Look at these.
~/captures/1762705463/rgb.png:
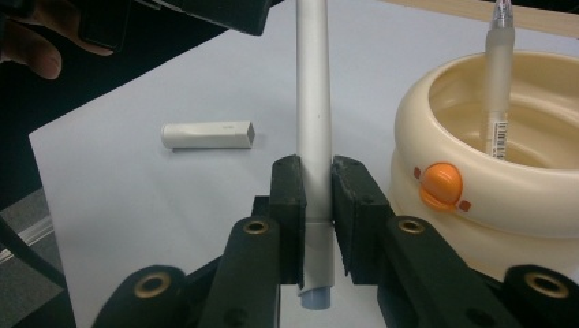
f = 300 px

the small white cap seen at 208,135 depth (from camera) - 277 millimetres
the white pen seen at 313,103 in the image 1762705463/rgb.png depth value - 94 millimetres
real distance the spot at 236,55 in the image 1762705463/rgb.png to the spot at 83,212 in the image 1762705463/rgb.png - 266 millimetres
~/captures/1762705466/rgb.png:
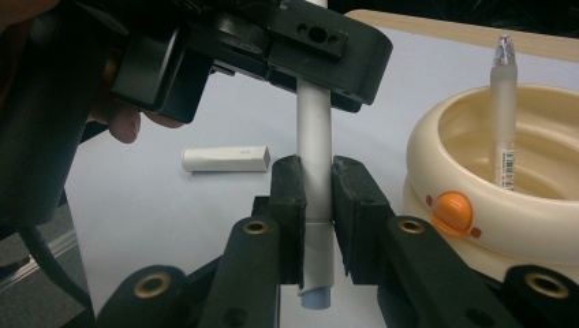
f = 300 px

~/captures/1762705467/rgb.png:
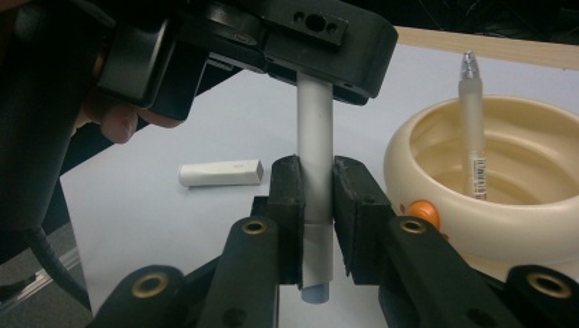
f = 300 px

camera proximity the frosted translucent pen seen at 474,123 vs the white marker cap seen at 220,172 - the frosted translucent pen
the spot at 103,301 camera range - 249 millimetres
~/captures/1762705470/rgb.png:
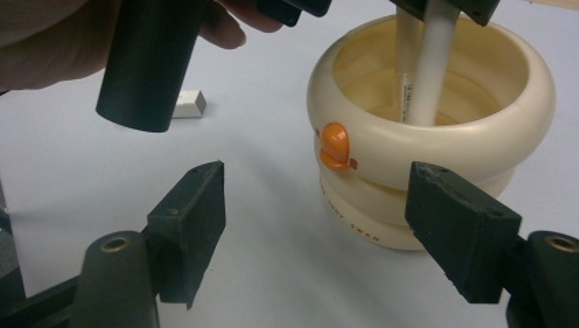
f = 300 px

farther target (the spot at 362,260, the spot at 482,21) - the spot at 362,260
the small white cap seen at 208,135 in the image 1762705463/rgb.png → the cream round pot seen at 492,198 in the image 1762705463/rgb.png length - 229 millimetres
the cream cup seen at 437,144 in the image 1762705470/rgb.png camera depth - 104 millimetres
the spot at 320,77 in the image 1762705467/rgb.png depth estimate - 83 millimetres
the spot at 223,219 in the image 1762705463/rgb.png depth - 235 millimetres
